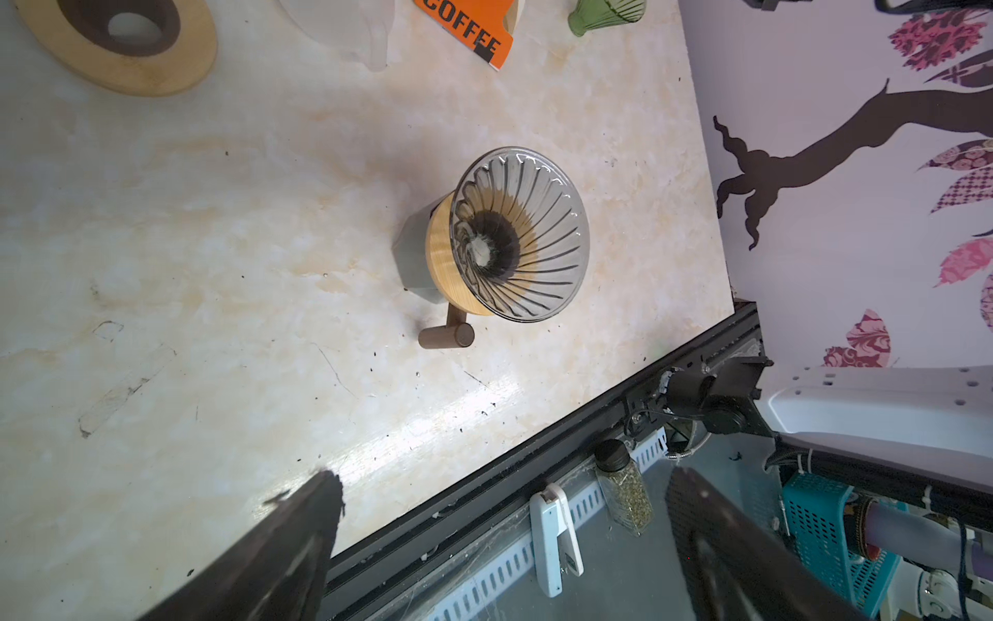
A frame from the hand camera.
Question: If a flash went off at the camera, which object would its light reach first, the orange label at (484, 33) or the round wooden collar at (160, 68)?
Answer: the round wooden collar

Question: If a push sent the round wooden collar at (160, 68) sliding toward the orange label at (484, 33), which direction would it head from the camera's viewpoint, right or left?
Answer: right

Question: Does the round wooden collar at (160, 68) sit sideways between the orange label at (484, 33) and the image's right edge?
Answer: no

